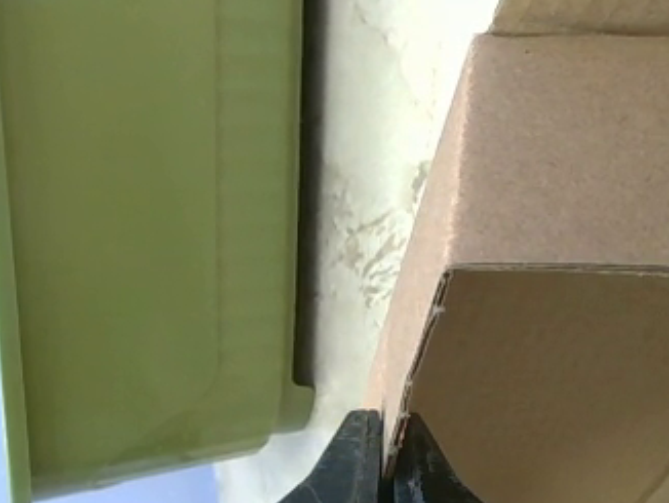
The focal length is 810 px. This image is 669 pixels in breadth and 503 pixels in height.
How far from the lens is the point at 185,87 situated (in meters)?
0.397

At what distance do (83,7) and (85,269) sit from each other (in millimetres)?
117

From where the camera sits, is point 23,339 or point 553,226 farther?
point 23,339

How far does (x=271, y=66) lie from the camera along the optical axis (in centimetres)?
41.5

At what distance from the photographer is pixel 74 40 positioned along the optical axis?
14.61 inches

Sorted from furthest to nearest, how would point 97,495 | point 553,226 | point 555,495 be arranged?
point 97,495 > point 555,495 > point 553,226

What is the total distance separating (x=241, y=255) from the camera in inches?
16.88

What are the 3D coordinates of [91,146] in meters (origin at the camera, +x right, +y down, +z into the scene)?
(-0.110, -0.047, 0.383)

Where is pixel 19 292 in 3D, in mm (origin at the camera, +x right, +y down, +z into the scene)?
(-143, 19, 380)

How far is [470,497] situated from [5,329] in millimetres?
326

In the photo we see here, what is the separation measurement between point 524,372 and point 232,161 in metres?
0.275

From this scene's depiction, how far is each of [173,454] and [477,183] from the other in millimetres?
383

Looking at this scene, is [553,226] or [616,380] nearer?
[553,226]

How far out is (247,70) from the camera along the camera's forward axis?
41.0 cm

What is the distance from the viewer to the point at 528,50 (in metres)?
0.110

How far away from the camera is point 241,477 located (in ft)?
2.157

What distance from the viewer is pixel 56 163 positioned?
0.377 metres

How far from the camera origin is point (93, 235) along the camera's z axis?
39.1 cm

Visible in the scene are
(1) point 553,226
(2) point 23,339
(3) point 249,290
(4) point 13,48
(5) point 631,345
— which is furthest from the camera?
(3) point 249,290

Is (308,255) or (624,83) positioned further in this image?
(308,255)

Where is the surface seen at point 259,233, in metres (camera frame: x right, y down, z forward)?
(-0.039, -0.009, 0.431)

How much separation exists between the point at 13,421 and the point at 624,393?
1.012 ft

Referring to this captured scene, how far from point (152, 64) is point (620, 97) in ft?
1.038
